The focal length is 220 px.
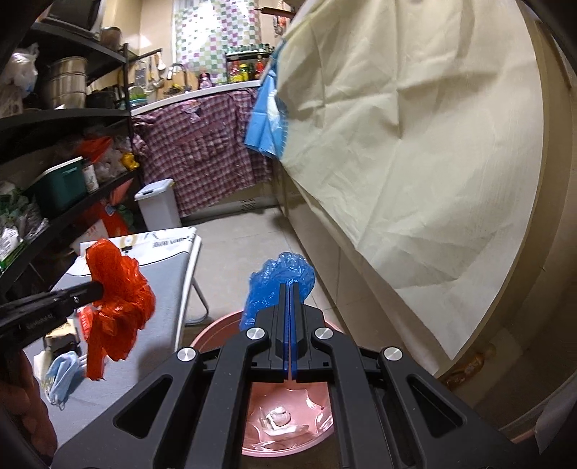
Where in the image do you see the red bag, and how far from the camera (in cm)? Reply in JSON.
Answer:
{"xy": [115, 296], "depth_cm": 15.8}

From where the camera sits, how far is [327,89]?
28.5 centimetres

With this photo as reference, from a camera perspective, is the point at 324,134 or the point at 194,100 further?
the point at 194,100

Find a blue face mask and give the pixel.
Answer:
(61, 368)

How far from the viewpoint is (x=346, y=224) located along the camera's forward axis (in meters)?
0.23

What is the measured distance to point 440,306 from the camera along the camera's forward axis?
0.10 metres

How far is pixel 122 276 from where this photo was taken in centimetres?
16.8

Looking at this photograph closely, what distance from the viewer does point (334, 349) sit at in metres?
0.07

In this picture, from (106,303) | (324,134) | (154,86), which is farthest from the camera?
(154,86)

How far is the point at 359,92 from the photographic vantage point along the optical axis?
0.668 feet

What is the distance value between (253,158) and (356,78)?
1.09 metres

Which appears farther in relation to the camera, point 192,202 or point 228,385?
point 192,202

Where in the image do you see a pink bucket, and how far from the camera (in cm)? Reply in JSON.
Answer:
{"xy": [216, 330], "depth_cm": 33.1}

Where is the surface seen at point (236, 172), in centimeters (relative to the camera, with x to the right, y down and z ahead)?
(-30.6, -37.9, 125.5)

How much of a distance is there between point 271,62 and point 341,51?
19.42 inches

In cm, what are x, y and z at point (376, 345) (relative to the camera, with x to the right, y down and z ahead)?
(16.3, 20.1, 35.2)

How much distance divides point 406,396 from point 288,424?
18.81 inches

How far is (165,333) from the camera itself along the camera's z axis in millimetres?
261

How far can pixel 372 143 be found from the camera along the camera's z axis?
19.4 cm

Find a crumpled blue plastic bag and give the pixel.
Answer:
(274, 285)

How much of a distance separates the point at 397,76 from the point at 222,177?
1244 mm
